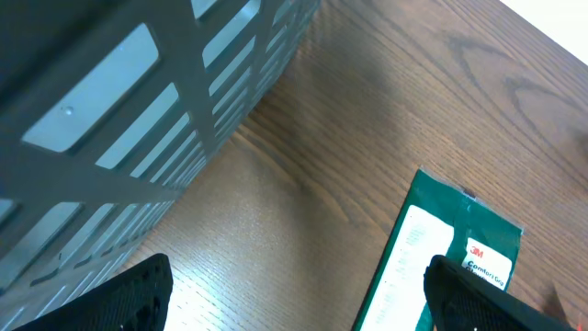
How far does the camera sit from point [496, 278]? Point [496, 278] sits about 0.301 m away.
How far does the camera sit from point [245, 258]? Point [245, 258] sits about 0.271 m away.
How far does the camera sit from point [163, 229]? Point [163, 229] sits about 0.263 m away.
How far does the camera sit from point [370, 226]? Point [370, 226] sits about 0.297 m away.
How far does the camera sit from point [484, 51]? Point [484, 51] sits about 0.360 m away.
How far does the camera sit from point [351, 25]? Point [351, 25] sits about 0.332 m away.
